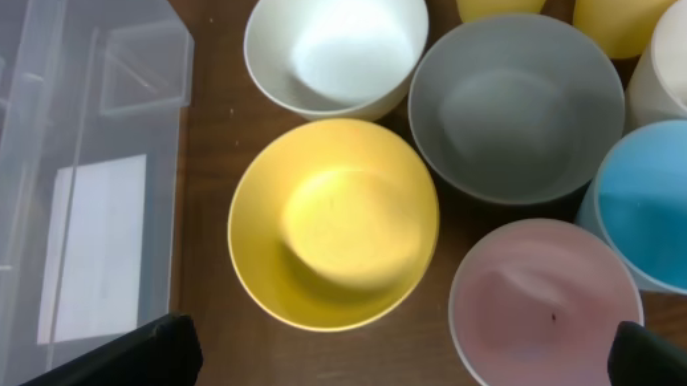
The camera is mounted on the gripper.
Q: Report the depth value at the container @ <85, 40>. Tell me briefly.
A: Close to 0.212 metres.
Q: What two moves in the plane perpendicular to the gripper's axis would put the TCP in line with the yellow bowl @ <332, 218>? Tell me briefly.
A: You'd move 0.044 metres to the left and 0.059 metres down.
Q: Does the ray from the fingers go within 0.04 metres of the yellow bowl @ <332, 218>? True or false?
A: False
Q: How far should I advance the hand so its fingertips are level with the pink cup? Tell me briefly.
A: Close to 0.132 metres.
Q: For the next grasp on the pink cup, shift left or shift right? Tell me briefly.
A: Right, that's it.
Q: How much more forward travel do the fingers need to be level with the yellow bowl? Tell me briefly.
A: 0.177 metres.
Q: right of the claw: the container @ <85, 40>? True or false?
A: False
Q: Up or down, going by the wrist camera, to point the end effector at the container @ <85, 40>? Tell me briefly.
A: That's a move up.
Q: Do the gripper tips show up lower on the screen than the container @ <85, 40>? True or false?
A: True.
